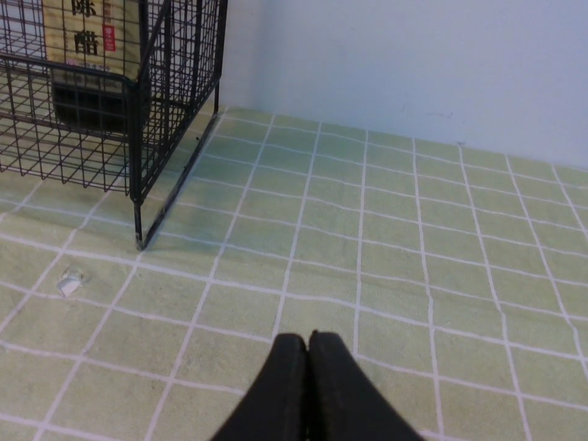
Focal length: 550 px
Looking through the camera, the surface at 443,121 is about 0.599 m away.
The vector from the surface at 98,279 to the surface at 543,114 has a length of 0.476 m.
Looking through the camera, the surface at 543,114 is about 0.589 m away.
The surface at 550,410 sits 0.328 m from the camera.
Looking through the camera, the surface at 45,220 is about 0.388 m away.
